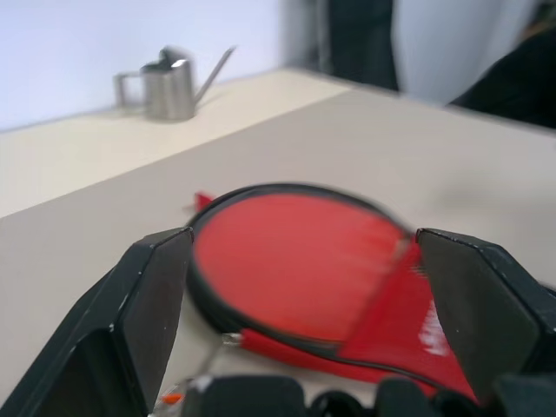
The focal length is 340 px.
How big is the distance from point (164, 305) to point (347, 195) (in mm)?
274

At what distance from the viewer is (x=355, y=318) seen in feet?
0.72

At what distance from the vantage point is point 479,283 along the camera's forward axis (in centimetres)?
7.4

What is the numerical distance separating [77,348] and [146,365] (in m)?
0.02

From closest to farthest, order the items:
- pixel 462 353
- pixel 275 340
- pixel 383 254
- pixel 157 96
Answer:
pixel 462 353
pixel 275 340
pixel 383 254
pixel 157 96

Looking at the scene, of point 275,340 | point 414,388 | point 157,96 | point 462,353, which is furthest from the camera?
point 157,96

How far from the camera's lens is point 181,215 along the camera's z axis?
34.6 cm

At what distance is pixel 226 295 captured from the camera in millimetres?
224

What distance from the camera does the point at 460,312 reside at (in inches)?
3.15

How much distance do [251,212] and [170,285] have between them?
22.7 centimetres

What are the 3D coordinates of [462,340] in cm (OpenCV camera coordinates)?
(4.3, 3.0, 7.9)

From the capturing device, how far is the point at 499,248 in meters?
0.08

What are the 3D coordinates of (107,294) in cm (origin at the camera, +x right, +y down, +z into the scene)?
(-3.2, 1.6, 6.4)

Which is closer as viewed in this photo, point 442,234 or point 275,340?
point 442,234

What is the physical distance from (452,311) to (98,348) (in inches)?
3.07

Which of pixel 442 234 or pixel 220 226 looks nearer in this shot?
pixel 442 234

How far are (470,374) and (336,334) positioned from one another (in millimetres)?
136

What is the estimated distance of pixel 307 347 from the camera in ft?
0.64

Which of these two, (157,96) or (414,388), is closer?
(414,388)

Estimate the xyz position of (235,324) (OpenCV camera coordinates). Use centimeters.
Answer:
(-2.6, 7.0, 21.1)

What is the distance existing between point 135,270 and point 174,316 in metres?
0.02

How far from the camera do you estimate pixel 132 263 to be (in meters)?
0.07

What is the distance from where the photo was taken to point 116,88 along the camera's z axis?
2.033 feet
